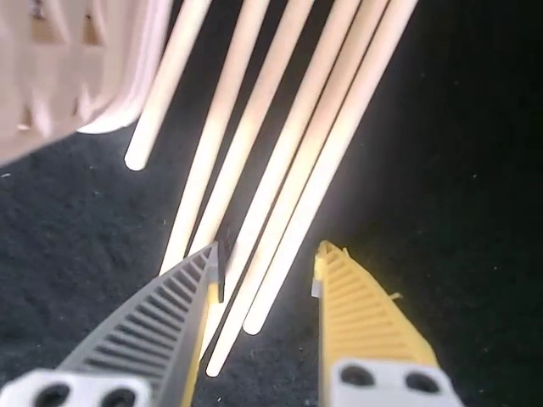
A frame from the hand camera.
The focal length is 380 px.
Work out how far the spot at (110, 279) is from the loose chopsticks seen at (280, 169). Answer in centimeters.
7.0

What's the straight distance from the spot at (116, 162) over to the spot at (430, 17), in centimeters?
9.7

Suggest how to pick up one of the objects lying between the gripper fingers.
Pinch one across its narrow width

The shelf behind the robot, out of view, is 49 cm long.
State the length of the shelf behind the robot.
The shelf behind the robot is 49 cm long.

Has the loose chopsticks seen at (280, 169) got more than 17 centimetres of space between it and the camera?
nope

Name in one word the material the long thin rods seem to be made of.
Wood

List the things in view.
Thin pale sticks, light plastic container, gripper fingers, dark surface

